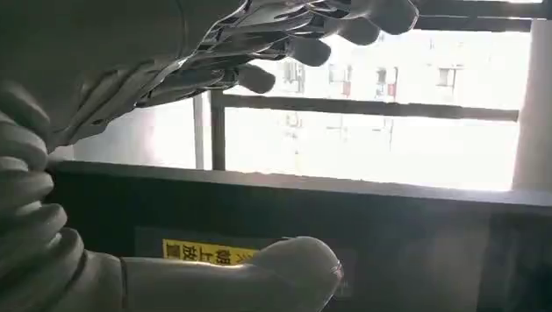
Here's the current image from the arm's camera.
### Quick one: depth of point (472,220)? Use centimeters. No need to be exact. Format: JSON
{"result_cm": 27}

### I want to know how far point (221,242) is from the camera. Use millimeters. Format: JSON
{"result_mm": 325}

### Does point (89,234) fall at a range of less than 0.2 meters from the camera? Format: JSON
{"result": false}

